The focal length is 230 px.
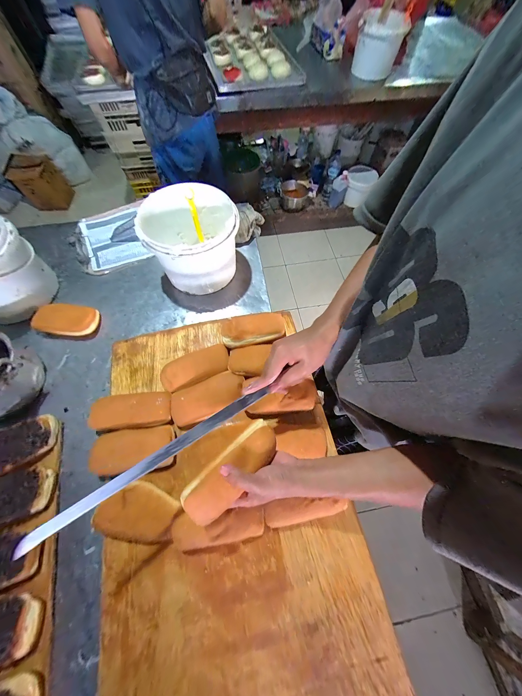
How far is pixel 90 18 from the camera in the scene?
25.39 inches

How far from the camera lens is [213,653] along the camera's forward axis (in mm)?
353

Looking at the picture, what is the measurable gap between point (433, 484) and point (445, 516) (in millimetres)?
35

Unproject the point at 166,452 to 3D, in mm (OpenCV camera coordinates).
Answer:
(-122, 136, 301)

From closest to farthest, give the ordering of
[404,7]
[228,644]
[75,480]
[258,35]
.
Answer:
[228,644] → [75,480] → [404,7] → [258,35]

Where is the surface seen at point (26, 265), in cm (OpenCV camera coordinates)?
(-54.0, -18.8, 53.5)

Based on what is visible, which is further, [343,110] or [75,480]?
[343,110]

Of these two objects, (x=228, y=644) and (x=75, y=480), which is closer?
(x=228, y=644)

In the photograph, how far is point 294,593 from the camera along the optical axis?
380mm

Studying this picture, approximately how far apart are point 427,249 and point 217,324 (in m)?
0.449

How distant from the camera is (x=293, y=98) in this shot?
1198mm

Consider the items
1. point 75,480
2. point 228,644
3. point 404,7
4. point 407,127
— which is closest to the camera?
point 228,644

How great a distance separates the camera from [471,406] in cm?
18.5

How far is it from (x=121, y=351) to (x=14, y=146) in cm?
241.3

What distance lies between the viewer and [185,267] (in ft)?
1.716

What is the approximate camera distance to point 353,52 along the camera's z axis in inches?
46.79

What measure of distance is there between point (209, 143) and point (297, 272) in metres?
0.971

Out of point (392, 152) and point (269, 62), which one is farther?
point (392, 152)

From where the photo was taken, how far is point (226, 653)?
0.354 metres

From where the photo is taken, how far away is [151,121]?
0.887m

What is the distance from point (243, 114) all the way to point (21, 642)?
1.814m

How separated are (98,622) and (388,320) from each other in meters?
0.647

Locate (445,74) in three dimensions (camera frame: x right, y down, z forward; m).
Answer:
(1.082, -1.604, 1.365)
